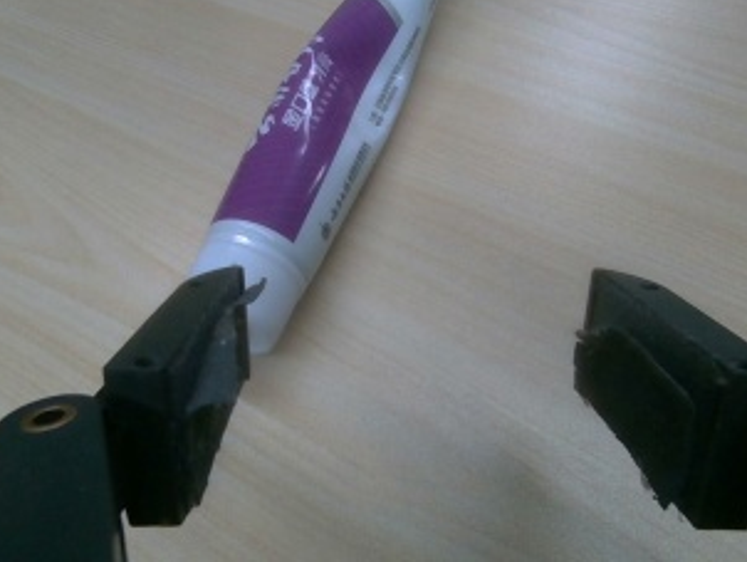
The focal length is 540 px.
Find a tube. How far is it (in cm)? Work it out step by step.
Location: (327, 122)
Edge pixels: (263, 116), (366, 170)
Apparent span = sqrt((366 - 263)^2 + (170 - 116)^2) = 116 px
Real span ≈ 3.4 cm
Depth = focal length * real span / apparent span = 540 * 3.4 / 116 = 15.8 cm
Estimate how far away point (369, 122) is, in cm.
17.0
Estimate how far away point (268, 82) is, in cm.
20.9
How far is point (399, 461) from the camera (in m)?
0.130
